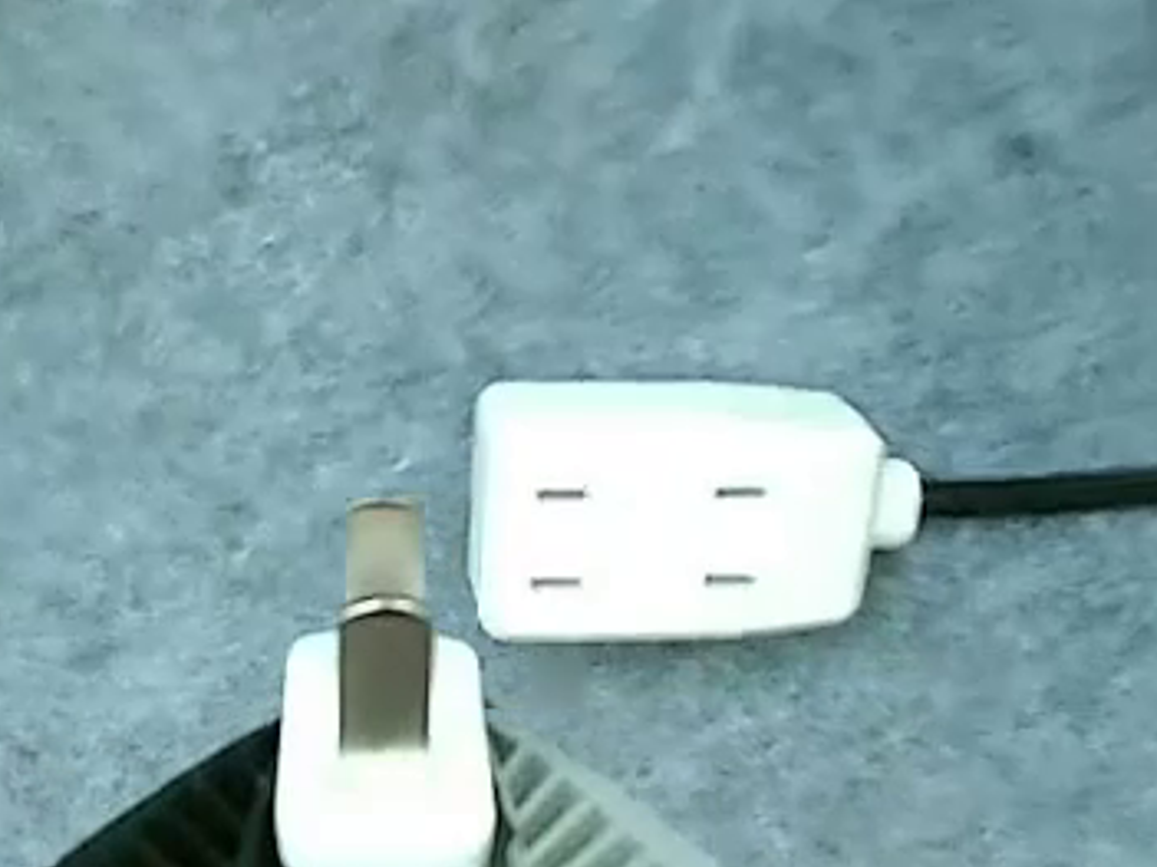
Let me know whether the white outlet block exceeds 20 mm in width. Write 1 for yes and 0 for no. 1
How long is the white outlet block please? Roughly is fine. It's 58 mm long.
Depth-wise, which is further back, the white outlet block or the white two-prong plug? The white outlet block is the farther one.
